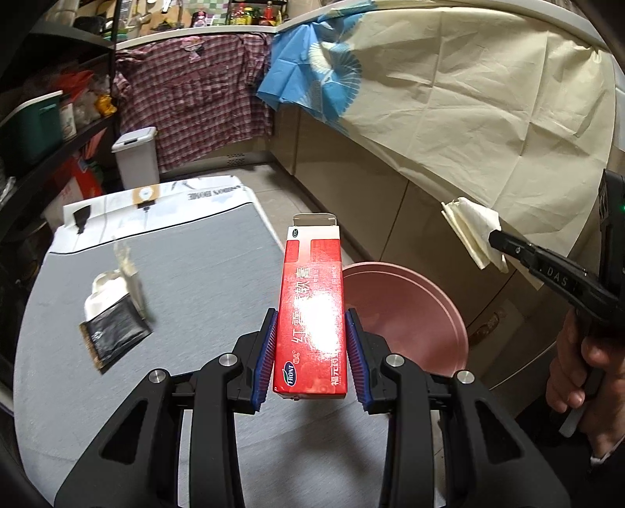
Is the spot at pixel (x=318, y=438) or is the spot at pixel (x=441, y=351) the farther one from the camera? spot at pixel (x=441, y=351)
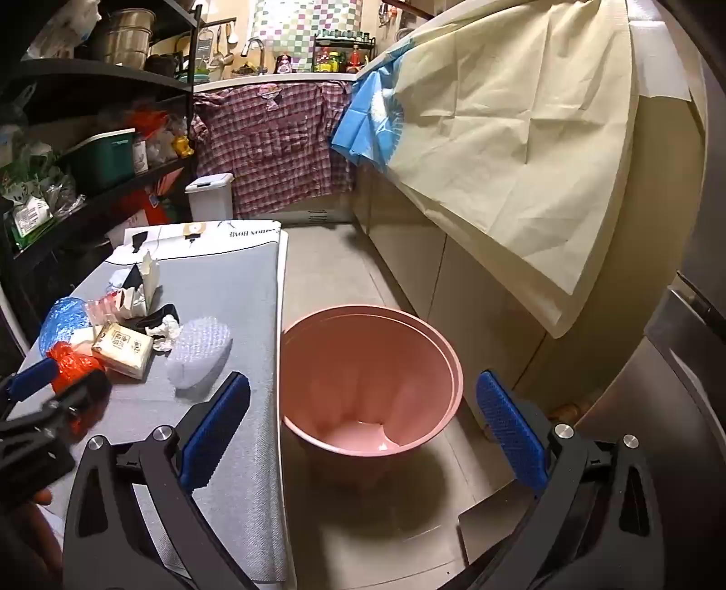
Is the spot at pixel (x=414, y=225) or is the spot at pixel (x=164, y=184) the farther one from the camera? spot at pixel (x=164, y=184)
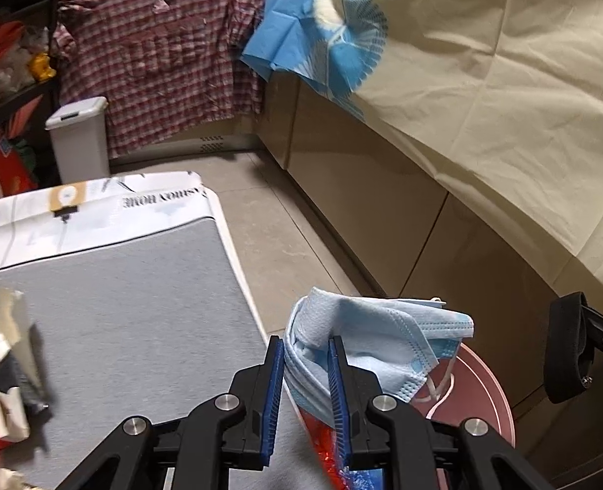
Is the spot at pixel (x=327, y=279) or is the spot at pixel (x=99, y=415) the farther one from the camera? spot at pixel (x=327, y=279)
